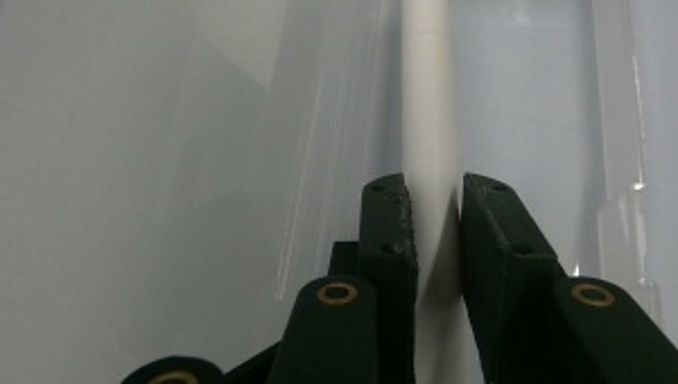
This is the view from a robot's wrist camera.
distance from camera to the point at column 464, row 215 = 9.2 cm.
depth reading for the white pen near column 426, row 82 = 10.3 cm.
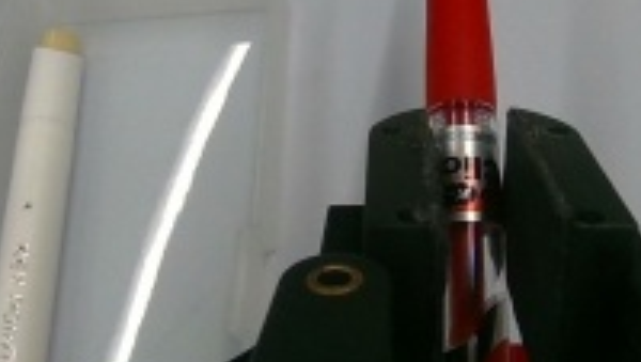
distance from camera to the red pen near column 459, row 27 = 9.4 cm.
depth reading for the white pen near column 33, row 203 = 17.3 cm.
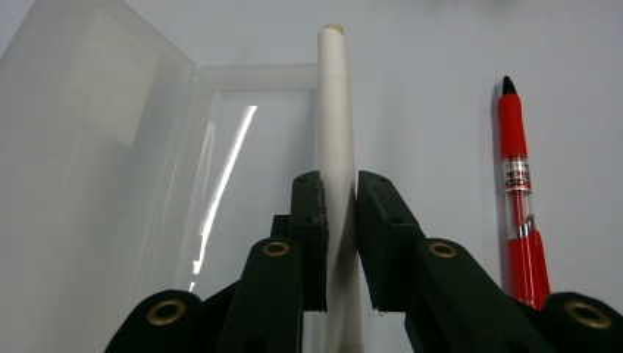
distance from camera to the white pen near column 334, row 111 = 10.4 cm.
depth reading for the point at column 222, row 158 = 18.1 cm.
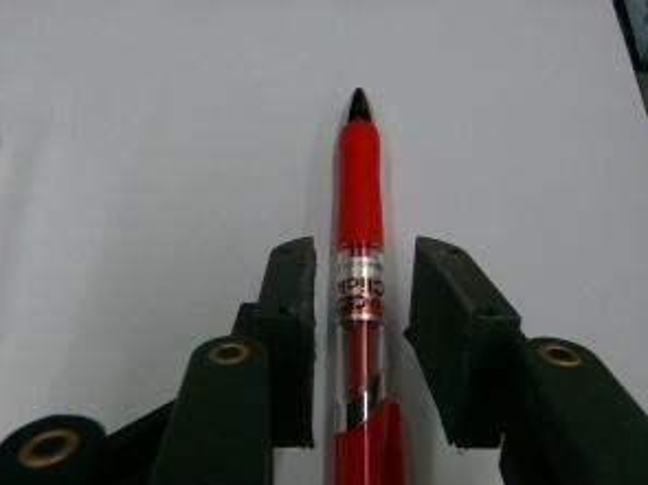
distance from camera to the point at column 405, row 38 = 16.2 cm.
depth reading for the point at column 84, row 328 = 11.6 cm.
